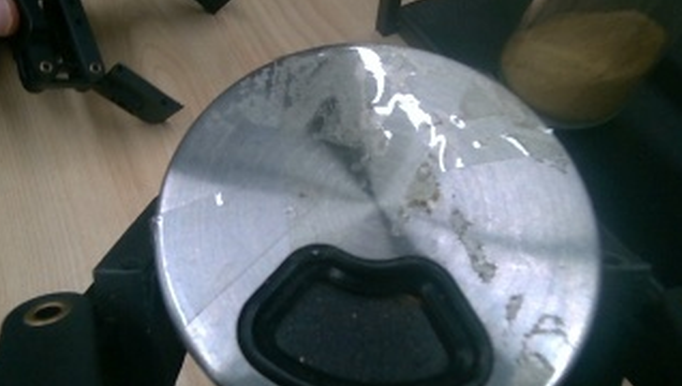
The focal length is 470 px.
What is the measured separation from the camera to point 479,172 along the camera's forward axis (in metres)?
0.076

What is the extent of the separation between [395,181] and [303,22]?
0.850 ft

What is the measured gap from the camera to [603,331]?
77mm

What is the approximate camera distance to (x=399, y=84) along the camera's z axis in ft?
0.262

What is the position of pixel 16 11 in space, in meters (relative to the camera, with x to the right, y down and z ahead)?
(-0.152, -0.085, 0.203)

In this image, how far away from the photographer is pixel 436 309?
66mm

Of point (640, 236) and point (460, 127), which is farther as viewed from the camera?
point (640, 236)

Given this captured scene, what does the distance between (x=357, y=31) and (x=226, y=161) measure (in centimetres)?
26.0

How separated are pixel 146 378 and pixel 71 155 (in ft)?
0.706

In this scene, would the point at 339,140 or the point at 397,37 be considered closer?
the point at 339,140

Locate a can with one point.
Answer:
(376, 234)

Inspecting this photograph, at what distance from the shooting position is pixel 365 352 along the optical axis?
0.064 m

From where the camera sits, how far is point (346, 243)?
71 millimetres

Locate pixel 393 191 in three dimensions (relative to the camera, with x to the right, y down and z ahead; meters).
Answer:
(0.008, 0.000, 0.074)

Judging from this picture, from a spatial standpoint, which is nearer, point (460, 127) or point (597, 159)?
point (460, 127)

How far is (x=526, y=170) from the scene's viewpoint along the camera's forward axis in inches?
3.05

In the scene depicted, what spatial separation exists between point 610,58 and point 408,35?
0.127m

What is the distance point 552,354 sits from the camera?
0.067m
